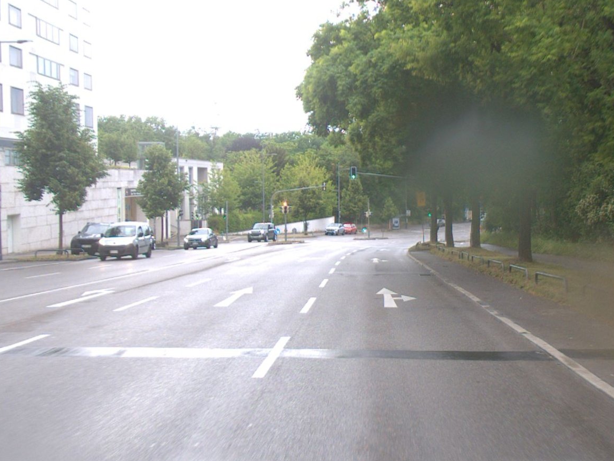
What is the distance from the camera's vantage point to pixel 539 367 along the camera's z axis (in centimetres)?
949

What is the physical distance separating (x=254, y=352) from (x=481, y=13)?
6.08m

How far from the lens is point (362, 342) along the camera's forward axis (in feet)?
37.7

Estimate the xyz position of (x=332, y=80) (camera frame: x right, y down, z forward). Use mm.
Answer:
(657, -3690, 21995)

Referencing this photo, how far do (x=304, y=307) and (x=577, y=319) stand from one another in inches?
211

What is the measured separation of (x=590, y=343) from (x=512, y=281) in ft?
34.3

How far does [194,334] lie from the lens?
40.9 feet

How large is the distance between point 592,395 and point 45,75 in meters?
70.3

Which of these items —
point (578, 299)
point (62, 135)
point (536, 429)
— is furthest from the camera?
point (62, 135)

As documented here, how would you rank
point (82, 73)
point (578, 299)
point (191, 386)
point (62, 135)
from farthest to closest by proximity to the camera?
1. point (82, 73)
2. point (62, 135)
3. point (578, 299)
4. point (191, 386)

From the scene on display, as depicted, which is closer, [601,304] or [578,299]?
[601,304]

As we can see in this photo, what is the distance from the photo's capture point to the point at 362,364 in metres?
9.74

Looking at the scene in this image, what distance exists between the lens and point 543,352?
409 inches

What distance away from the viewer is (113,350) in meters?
10.9

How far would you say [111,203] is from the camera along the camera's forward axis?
73716mm

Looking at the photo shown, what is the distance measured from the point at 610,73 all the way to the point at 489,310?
4.63 metres

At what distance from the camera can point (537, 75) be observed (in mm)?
12283

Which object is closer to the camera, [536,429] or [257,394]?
[536,429]

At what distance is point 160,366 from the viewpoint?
9630 mm

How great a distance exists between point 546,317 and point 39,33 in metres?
64.4

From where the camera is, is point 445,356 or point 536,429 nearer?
point 536,429

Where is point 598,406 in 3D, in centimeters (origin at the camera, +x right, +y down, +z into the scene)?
(257, 148, 733)

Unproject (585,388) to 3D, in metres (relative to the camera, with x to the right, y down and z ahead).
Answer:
(2.72, 1.48, 8.15)
